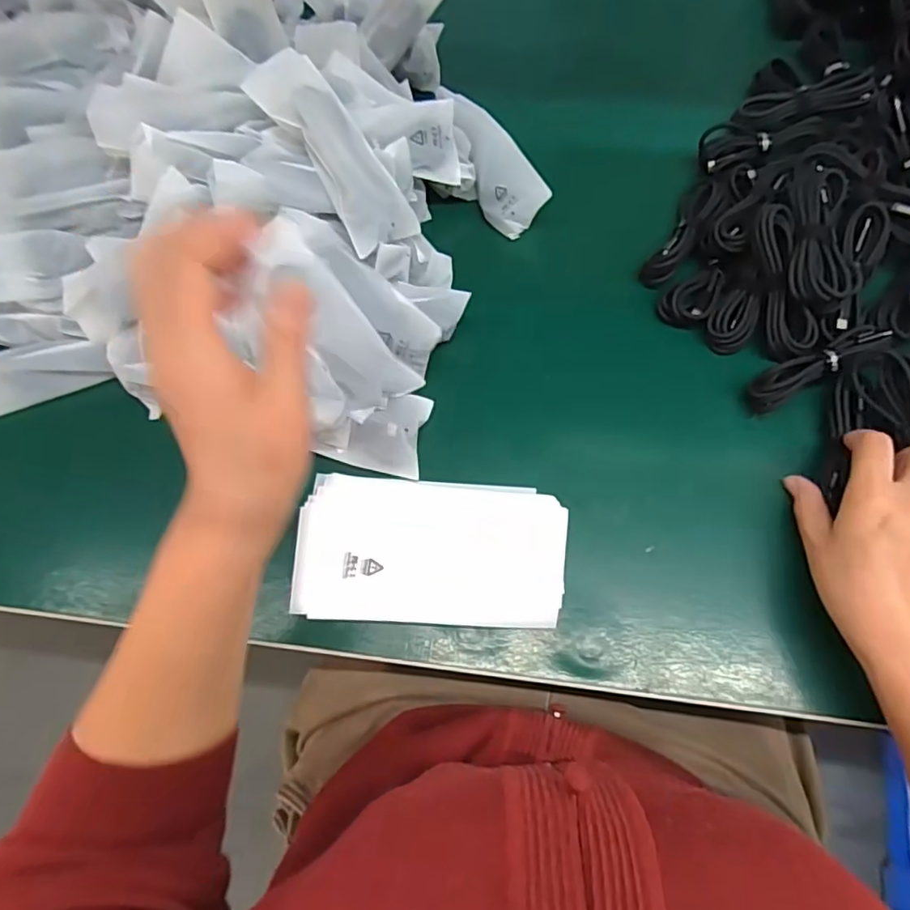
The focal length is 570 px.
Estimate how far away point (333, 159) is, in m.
0.399
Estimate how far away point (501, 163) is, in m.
0.462
